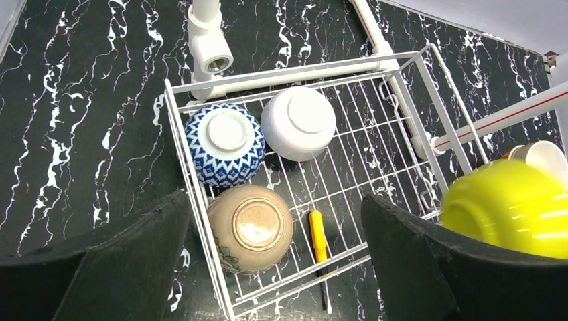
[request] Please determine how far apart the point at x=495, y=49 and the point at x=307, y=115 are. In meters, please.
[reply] 0.633
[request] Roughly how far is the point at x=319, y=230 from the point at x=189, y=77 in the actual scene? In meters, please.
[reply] 0.313
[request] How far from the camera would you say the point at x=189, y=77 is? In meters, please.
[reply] 0.457
